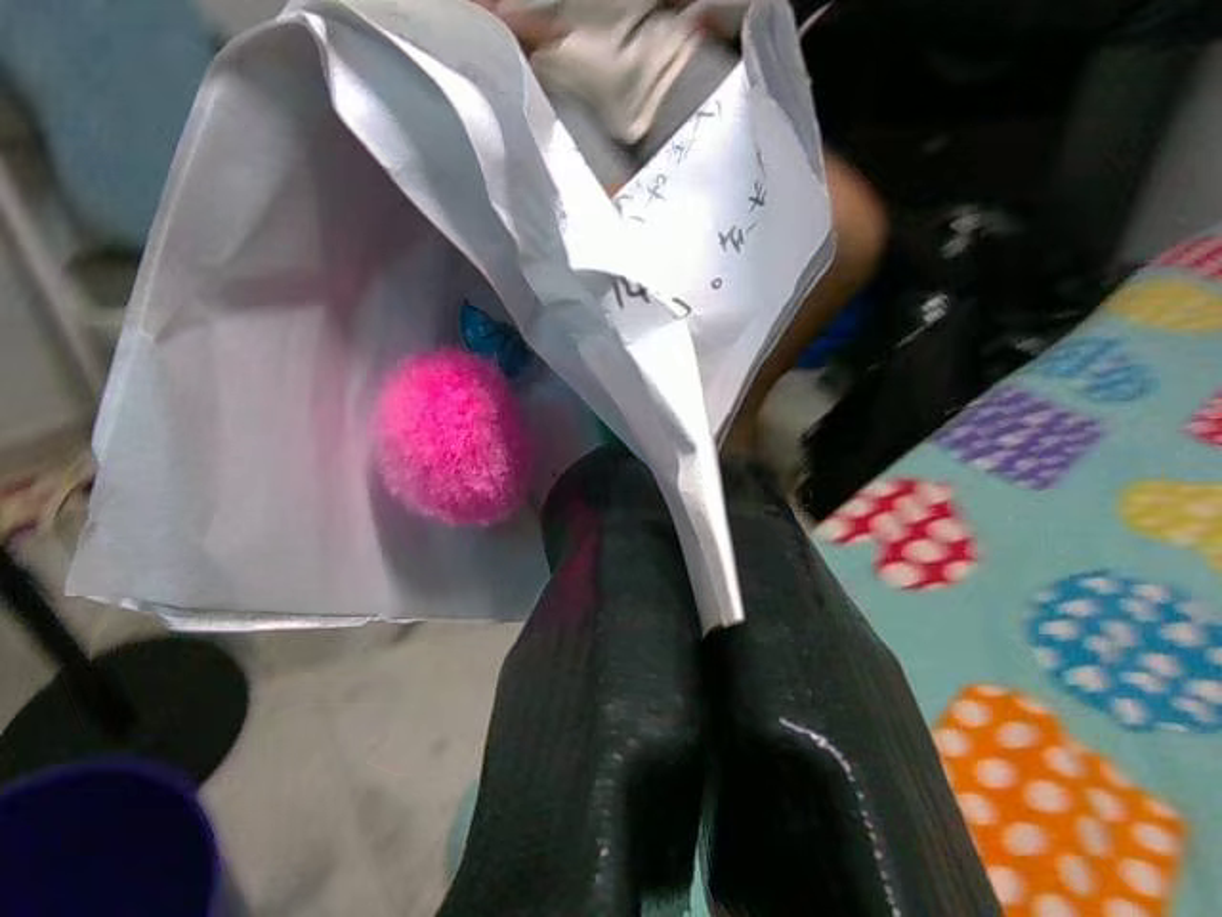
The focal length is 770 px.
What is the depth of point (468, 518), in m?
0.106
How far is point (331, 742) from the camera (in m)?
0.915
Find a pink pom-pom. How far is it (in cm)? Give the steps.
Location: (449, 436)
Edges: (453, 348), (453, 526)
Size in the image = 526 − 348 = 178 px
Actual size ≈ 2.4 cm
Distance = focal length × actual size ÷ size in the image = 770 × 2.4 ÷ 178 = 10.4 cm
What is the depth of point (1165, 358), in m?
0.793
